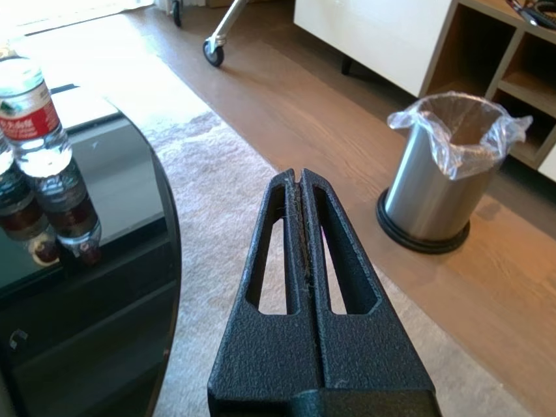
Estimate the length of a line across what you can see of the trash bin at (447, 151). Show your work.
True span ≈ 37.0 cm
Edges: (410, 249), (469, 95)
Span in pixels = √((469 − 410)² + (249 − 95)²) = 165 px
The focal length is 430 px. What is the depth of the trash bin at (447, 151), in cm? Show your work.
Depth = focal length × true span ÷ span in pixels = 430 × 37.0 ÷ 165 = 96.4 cm
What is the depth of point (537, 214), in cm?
111.5
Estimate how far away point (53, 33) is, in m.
1.746
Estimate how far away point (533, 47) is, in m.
1.015
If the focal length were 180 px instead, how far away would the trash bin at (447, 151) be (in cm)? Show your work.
Depth = focal length × true span ÷ span in pixels = 180 × 37.0 ÷ 165 = 40.4 cm
